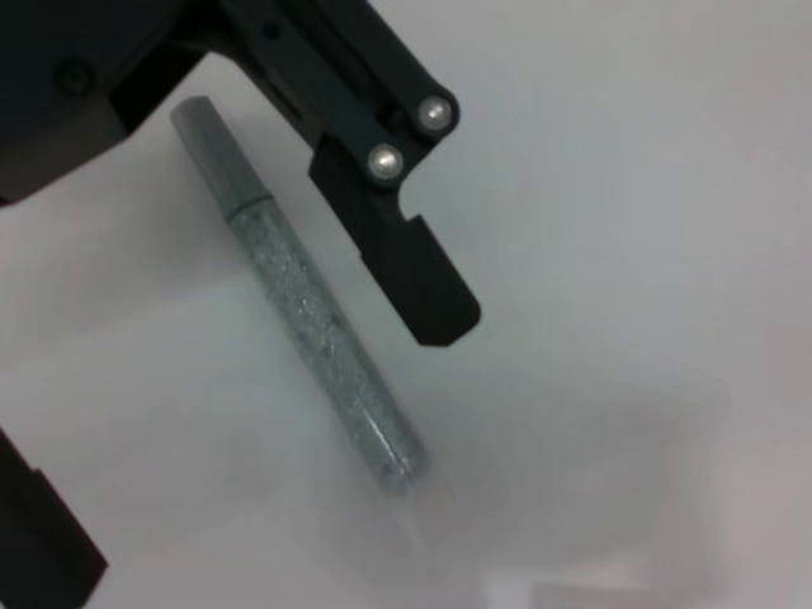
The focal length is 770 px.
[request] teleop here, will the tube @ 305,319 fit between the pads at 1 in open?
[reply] yes
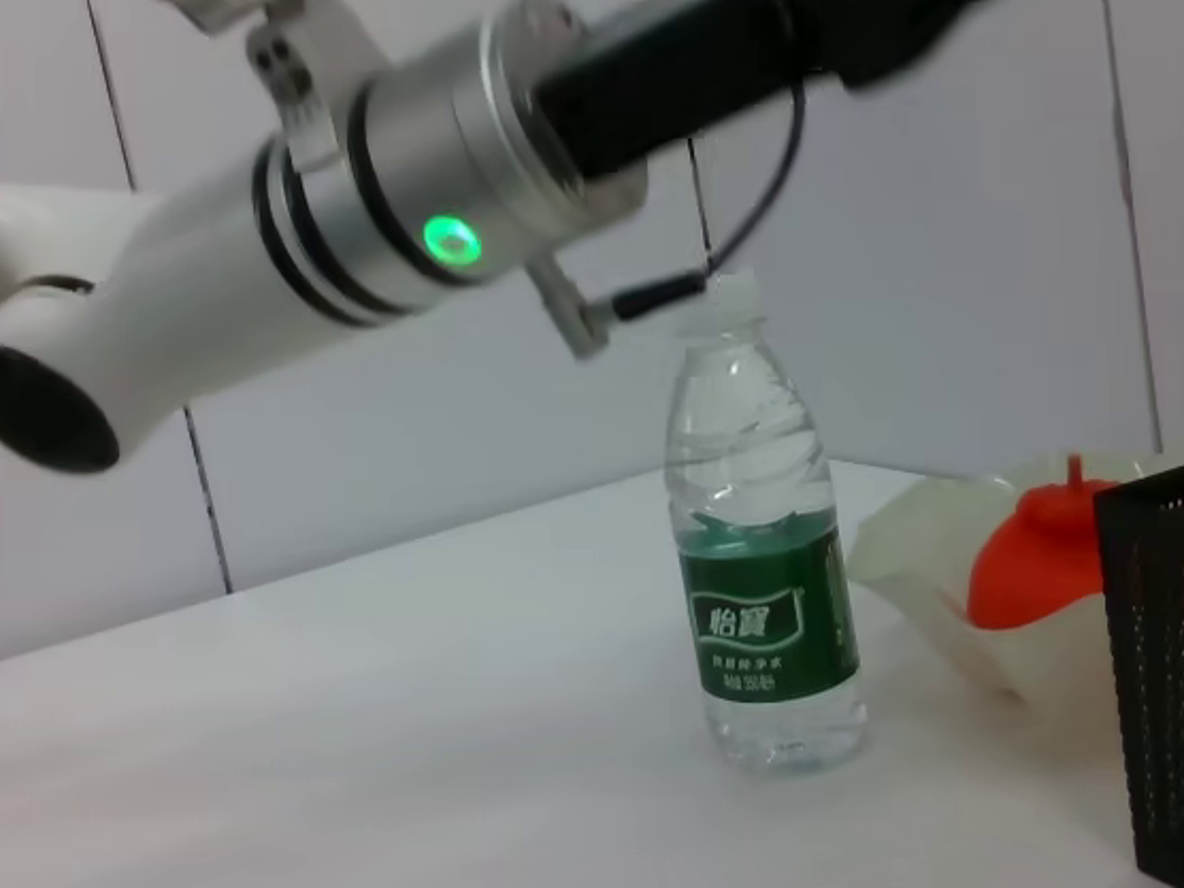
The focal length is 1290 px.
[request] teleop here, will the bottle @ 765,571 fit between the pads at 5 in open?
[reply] yes
